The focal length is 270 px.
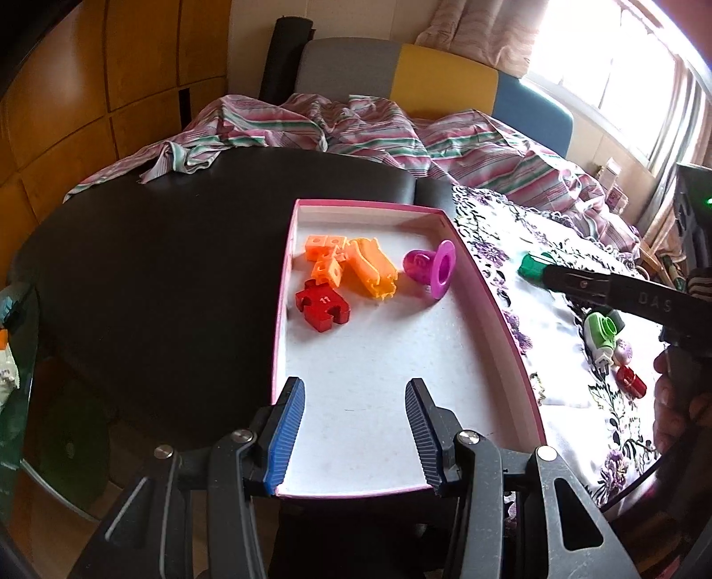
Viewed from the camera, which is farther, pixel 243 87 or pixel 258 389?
pixel 243 87

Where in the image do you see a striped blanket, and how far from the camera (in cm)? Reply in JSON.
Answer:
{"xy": [356, 134], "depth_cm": 60.3}

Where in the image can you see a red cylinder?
(631, 380)

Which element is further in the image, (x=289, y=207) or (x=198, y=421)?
(x=289, y=207)

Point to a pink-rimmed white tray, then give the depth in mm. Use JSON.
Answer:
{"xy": [495, 314], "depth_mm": 225}

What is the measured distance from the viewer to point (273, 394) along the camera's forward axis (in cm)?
15.4

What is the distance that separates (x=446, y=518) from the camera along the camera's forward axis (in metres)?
0.143

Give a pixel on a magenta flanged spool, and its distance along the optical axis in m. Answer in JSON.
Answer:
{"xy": [432, 267], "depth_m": 0.228}

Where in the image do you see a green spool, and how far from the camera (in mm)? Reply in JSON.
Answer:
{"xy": [532, 267], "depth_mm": 312}

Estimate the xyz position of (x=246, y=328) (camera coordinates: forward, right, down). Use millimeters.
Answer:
(223, -92, 15)

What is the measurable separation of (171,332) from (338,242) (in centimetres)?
18.0

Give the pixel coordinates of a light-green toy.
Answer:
[601, 332]

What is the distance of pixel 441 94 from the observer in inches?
27.74

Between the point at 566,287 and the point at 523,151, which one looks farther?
the point at 523,151

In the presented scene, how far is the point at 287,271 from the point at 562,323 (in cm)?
33.5

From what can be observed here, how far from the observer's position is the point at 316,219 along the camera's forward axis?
311 millimetres

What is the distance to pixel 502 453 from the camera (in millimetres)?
71

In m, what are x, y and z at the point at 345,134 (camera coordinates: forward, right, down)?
(0.607, -0.019, -0.460)

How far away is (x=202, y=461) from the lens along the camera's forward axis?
0.067m

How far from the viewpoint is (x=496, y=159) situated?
57.9 cm

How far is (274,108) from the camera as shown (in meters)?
0.540

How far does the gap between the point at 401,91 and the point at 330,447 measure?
3.447ft

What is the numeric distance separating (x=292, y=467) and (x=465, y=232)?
354 mm
